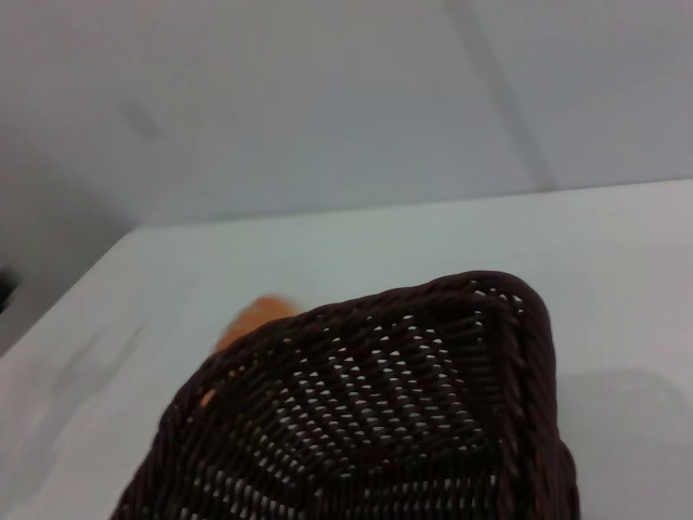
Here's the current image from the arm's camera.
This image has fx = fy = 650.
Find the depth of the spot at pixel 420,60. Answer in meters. 0.504 m
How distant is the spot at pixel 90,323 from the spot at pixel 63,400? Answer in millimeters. 119 mm
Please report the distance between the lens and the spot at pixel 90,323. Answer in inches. 27.9 in
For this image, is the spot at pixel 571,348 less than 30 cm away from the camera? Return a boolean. False
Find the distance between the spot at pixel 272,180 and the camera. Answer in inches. 26.9 in
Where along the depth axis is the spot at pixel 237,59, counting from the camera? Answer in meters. 0.576 m
